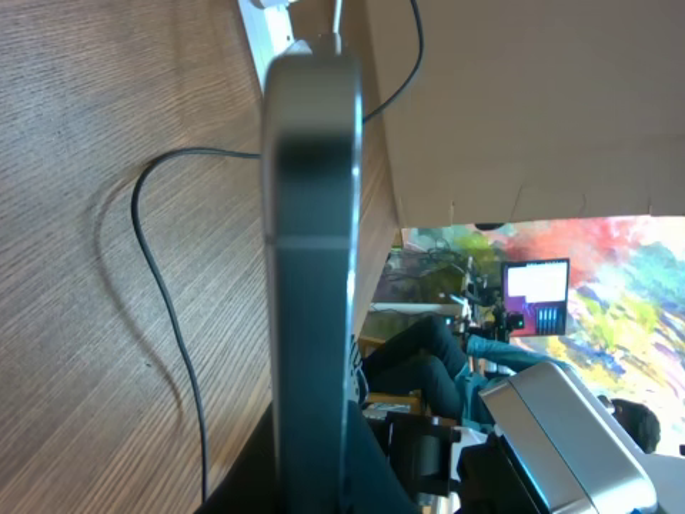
(1) Estimate the distance from the camera to the spot at pixel (69, 49). Measure in centimeters. A rough figure will do. Number only.
Solution: 24
(2) Estimate the distance from the camera to the spot at pixel (602, 353). Measure in centimeters. A rough figure will do. Number only.
Solution: 260
(3) Estimate the distance from the camera to the spot at pixel (29, 327). Measure in centimeters. A rough figure will do. Number only.
Solution: 22
